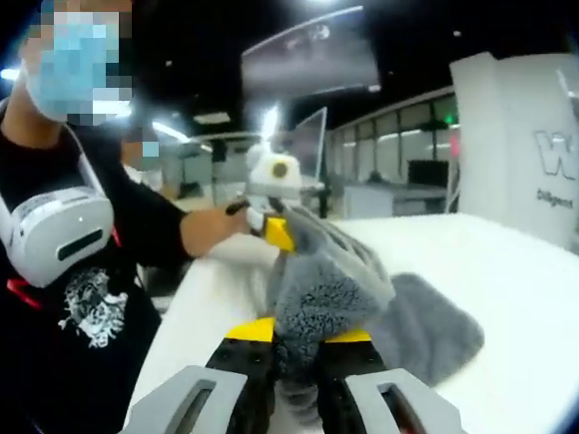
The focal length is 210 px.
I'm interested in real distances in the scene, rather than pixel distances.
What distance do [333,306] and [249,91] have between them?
982 mm

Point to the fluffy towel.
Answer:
(322, 292)

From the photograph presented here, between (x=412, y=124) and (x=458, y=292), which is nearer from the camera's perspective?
(x=458, y=292)

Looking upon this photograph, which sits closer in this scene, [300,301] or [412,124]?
[300,301]

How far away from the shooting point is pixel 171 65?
2027 mm

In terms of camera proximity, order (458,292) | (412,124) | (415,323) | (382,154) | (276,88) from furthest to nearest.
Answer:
1. (382,154)
2. (412,124)
3. (276,88)
4. (458,292)
5. (415,323)

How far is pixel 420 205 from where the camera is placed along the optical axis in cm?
223.2

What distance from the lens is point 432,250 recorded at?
0.436 metres

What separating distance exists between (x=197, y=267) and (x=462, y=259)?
0.593 meters

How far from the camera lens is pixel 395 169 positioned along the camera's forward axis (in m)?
4.271

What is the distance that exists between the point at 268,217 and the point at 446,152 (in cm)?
398.1

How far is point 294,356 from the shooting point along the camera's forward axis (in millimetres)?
89

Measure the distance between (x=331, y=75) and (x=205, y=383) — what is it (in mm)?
749

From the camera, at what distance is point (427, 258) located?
1.304 feet

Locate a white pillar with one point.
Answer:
(526,144)

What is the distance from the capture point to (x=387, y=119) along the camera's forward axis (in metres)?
4.216

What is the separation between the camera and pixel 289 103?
71.3cm

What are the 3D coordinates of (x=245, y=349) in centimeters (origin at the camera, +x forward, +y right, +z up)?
(7.5, -1.9, -5.5)

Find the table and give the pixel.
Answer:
(517, 303)

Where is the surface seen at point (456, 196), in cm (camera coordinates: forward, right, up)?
(218.7, 223.6, 29.9)
